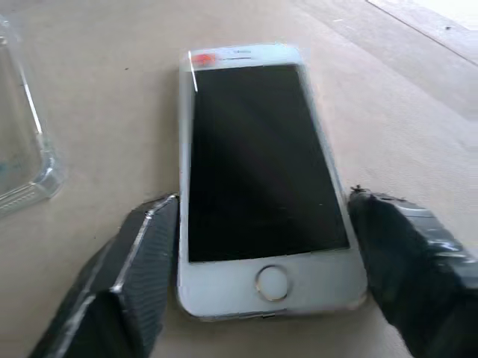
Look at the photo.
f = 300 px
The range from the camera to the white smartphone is 8.9 cm.
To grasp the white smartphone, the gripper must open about 5.4 cm.
